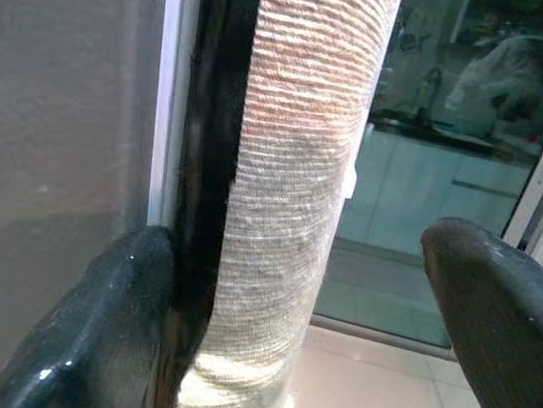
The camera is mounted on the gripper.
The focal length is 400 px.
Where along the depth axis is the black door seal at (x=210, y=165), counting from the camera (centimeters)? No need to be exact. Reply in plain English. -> From where the picture was taken, the black door seal at (x=210, y=165) is about 8 cm away.
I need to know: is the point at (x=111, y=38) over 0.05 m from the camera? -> Yes
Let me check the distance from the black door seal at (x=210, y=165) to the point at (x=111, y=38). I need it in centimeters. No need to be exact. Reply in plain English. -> Going straight from the black door seal at (x=210, y=165) to the point at (x=111, y=38) covers 3 cm.
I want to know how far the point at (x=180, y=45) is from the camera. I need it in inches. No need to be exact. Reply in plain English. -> From the viewpoint of this photo, the point at (x=180, y=45) is 3 in away.
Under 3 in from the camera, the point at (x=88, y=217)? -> No
